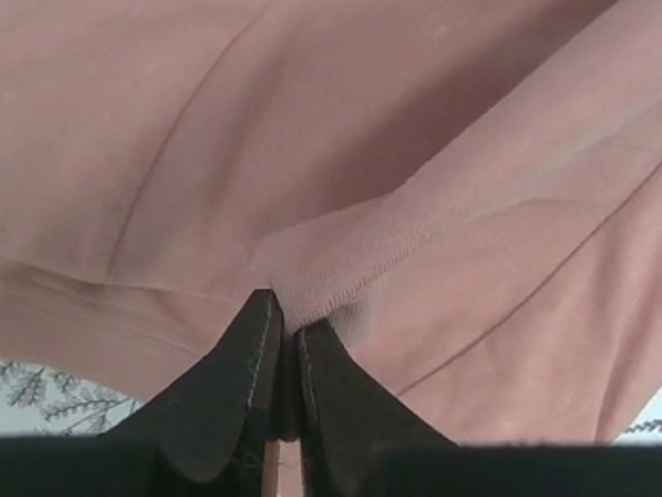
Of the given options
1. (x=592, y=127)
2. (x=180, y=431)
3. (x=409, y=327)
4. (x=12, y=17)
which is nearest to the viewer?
(x=180, y=431)

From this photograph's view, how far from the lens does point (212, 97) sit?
21.7 cm

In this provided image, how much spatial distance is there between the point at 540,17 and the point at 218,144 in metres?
0.10

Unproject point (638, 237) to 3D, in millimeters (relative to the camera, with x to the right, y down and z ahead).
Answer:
(101, -4, 250)

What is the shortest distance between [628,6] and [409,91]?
0.07m

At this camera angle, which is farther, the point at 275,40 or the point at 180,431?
the point at 275,40

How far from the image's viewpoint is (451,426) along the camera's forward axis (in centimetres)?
26.1

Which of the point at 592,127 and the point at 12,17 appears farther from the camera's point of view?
the point at 592,127

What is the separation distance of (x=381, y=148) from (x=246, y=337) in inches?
4.89

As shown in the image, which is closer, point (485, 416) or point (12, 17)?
point (12, 17)

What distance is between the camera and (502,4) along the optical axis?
0.712ft

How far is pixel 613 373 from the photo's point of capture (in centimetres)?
26.6

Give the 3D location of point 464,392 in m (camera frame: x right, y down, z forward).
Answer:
(0.045, 0.049, 0.258)

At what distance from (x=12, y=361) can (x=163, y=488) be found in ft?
0.74

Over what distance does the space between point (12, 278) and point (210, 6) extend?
10.2 cm

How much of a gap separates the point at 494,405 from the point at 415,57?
0.401 feet

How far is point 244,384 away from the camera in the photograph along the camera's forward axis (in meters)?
0.10

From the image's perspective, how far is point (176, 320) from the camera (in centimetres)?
23.6

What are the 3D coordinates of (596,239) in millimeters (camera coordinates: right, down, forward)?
(87, -3, 249)

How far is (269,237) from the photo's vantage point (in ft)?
0.76

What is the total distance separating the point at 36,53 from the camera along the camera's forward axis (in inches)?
8.00

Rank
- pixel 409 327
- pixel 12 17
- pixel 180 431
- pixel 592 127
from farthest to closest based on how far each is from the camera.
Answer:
pixel 409 327 > pixel 592 127 > pixel 12 17 > pixel 180 431

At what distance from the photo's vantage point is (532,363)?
0.850 ft
